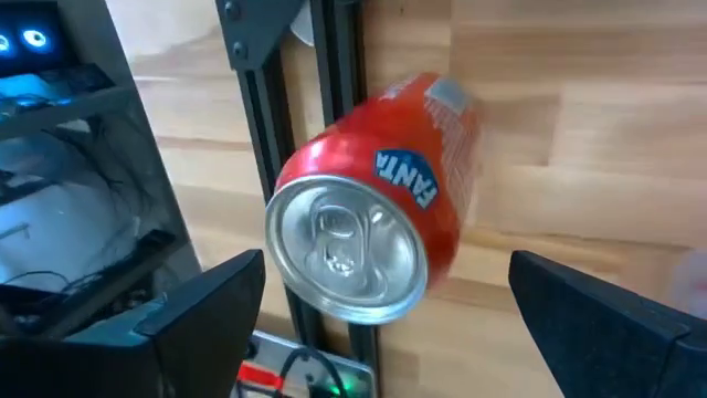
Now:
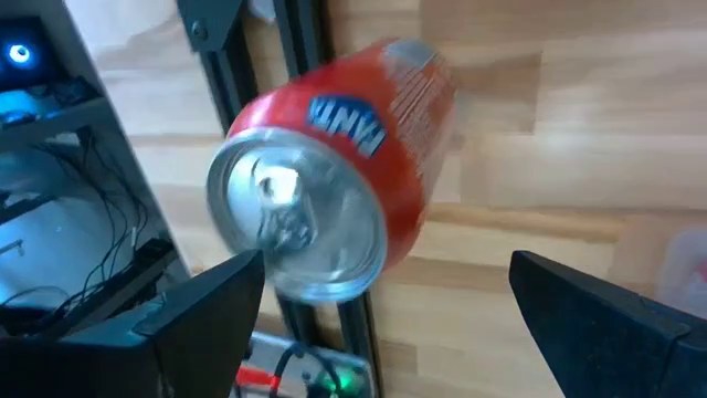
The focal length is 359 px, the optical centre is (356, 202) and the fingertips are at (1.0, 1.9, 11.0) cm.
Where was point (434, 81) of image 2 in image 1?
[468, 127]
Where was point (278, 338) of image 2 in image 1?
[285, 341]
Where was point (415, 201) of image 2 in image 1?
[452, 239]
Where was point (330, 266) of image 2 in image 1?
[371, 290]
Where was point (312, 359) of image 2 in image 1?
[316, 363]
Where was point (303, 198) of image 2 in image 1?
[355, 235]
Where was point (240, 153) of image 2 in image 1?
[300, 191]
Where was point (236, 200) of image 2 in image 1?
[290, 230]
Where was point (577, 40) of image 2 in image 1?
[592, 87]
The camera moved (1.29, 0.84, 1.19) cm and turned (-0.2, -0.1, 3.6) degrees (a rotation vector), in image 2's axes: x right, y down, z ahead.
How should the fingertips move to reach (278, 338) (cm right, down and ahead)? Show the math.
In image 1: (285, 341)
Lens distortion: small
Without the rotation = (285, 341) rotated by (0.2, 0.1, -3.6) degrees = (295, 344)
Parallax in x = 295 - 278 = 17 px
Pixels from centre = 295 - 356 = -61 px
Depth = (focal length × move right - pixels from centre × move ahead) / parallax = (359 × 1.29 - (-61) × 1.19) / 17 = (463.11 - (-72.59)) / 17 = 535.7 / 17 = 31.5 cm
Right of the camera ≈ -6.9 cm
Down from the camera ≈ 12.1 cm
Offset = (right, down, depth) - fingertips = (-6.9, 12.1, 31.5) - (1.0, 1.9, 11.0) = (-7.9, 10.2, 20.5) cm
Between the fingers? no
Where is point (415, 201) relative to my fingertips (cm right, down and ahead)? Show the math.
In image 1: (452, 239)
Lens distortion: small
Without the rotation = (452, 239) rotated by (0.2, 0.1, -3.6) degrees = (455, 232)
Parallax in x = 455 - 415 = 40 px
Pixels from centre = 455 - 356 = 99 px
Depth = (focal length × move right - pixels from centre × move ahead) / parallax = (359 × 1.29 - 99 × 1.19) / 40 = (463.11 - 117.81) / 40 = 345.3 / 40 = 8.6 cm
Right of the camera = (x - centre x) × depth / focal length = (415 - 356) × 8.6 / 359 = 1.4 cm
Down from the camera = (y - centre y) × depth / focal length = (201 - 202) × 8.6 / 359 = 0.0 cm
Offset = (right, down, depth) - fingertips = (1.4, 0.0, 8.6) - (1.0, 1.9, 11.0) = (0.4, -1.9, -2.4) cm
Between the fingers? no
